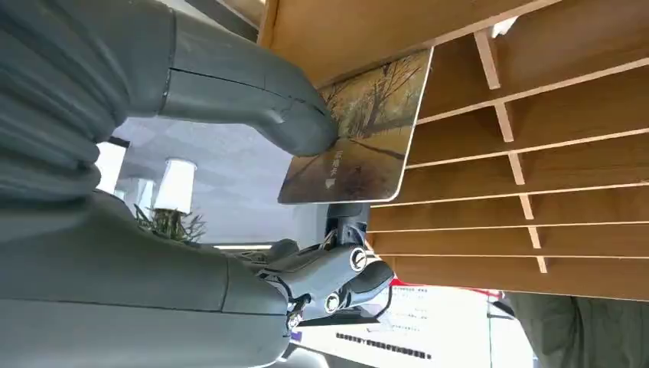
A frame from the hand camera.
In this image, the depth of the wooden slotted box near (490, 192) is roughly 16 centimeters.
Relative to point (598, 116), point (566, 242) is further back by 5 centimeters.
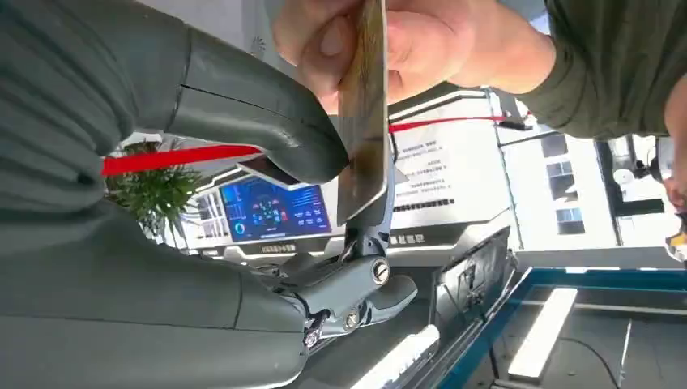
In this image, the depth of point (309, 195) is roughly 644 centimeters.
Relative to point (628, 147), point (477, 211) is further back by 318 centimeters.
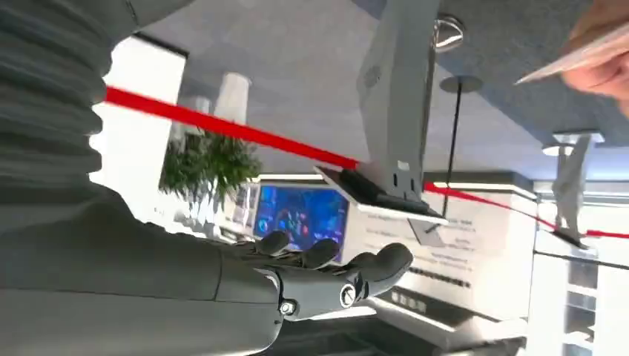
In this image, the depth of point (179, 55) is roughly 252 centimeters.
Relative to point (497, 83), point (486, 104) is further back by 38 centimeters.
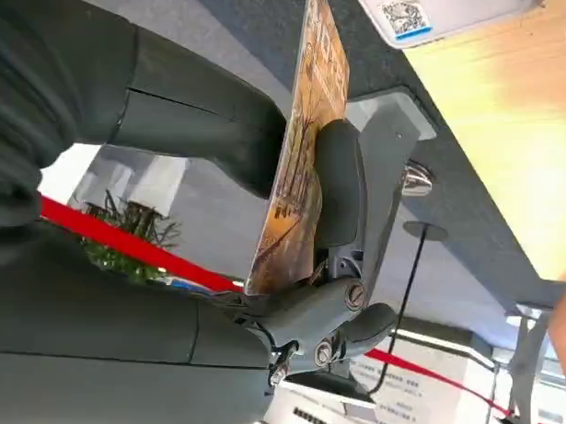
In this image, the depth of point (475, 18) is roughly 19 centimeters.
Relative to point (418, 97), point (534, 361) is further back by 143 centimeters.
